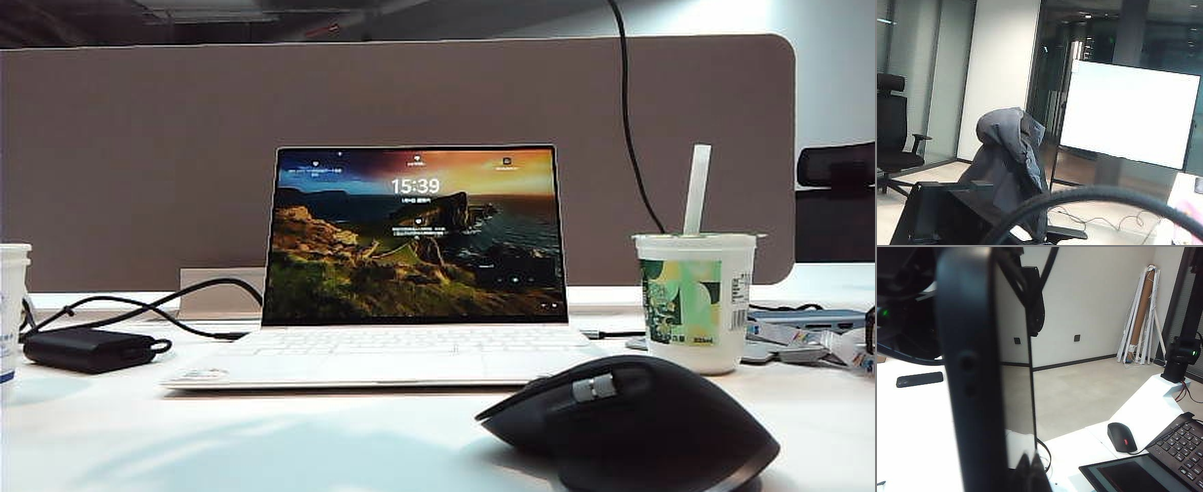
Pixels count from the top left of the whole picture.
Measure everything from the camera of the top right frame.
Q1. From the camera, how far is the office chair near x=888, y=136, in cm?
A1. The office chair near x=888, y=136 sits about 335.9 centimeters away.

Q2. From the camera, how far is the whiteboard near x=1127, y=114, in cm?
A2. The whiteboard near x=1127, y=114 sits about 299.9 centimeters away.

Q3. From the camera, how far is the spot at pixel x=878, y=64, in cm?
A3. The spot at pixel x=878, y=64 sits about 364.5 centimeters away.

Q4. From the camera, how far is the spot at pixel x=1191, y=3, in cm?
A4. The spot at pixel x=1191, y=3 sits about 437.5 centimeters away.

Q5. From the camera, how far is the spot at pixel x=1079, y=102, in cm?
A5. The spot at pixel x=1079, y=102 sits about 309.3 centimeters away.

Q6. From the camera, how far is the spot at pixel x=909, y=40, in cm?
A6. The spot at pixel x=909, y=40 sits about 400.5 centimeters away.

